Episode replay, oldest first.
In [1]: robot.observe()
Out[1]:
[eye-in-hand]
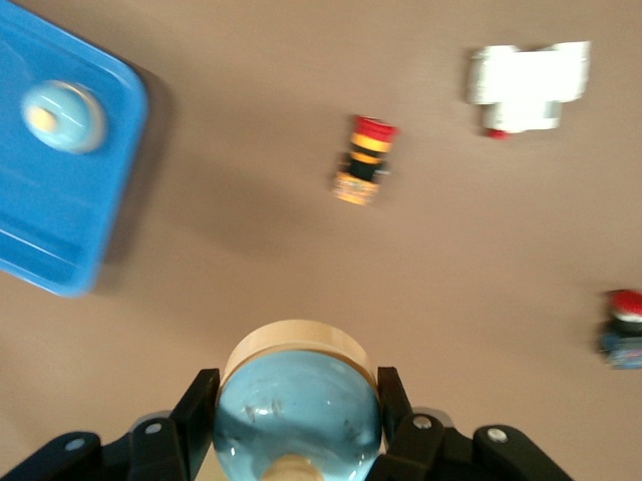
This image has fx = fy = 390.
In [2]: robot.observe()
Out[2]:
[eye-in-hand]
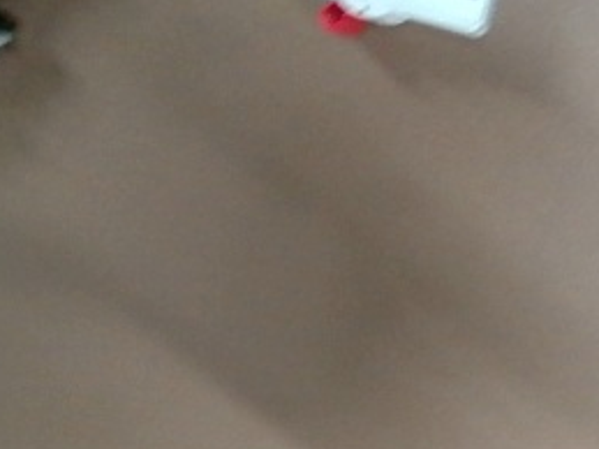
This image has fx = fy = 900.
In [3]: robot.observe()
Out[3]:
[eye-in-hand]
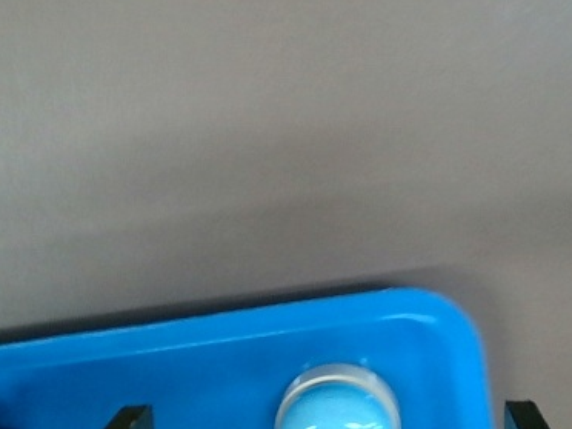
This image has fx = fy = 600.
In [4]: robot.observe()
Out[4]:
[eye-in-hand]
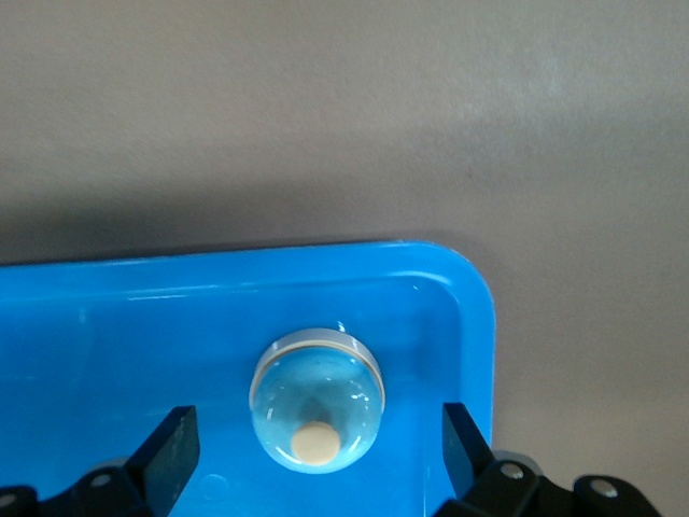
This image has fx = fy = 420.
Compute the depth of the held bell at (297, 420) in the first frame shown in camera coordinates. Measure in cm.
Roughly 11.5 cm from the viewpoint.
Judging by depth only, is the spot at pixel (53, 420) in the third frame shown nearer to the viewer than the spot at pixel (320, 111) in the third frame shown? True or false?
false
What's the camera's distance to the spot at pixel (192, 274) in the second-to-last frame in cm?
31.9 cm, roughly.
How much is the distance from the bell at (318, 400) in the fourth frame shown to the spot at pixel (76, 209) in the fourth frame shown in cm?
About 13.8 cm, straight-line.
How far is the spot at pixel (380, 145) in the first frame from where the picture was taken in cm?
Close to 34.7 cm.
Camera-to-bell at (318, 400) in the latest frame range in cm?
17.4 cm from the camera.
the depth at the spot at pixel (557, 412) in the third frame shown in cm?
30.2 cm, roughly.
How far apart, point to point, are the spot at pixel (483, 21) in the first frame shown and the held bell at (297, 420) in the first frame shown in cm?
About 35.7 cm, straight-line.
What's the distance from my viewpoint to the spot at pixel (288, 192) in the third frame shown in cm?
Close to 30.1 cm.
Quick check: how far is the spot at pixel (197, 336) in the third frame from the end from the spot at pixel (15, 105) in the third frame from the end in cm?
9.1 cm or so.
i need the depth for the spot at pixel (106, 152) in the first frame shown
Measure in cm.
About 39.6 cm.
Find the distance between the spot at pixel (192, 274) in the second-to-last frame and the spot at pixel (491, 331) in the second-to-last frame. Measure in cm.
Somewhere around 15.7 cm.
